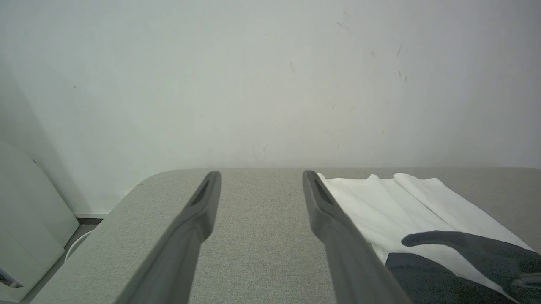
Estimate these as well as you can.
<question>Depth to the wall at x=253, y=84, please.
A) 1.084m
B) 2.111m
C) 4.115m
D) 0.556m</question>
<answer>D</answer>
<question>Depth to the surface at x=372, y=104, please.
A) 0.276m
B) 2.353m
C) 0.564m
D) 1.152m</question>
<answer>C</answer>
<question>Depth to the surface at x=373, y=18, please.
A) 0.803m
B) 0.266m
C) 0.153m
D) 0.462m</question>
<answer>D</answer>
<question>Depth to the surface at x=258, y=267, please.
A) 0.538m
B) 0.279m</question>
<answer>B</answer>
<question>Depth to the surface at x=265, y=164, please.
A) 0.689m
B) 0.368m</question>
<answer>A</answer>
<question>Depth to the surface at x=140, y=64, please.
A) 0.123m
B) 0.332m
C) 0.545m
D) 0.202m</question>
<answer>C</answer>
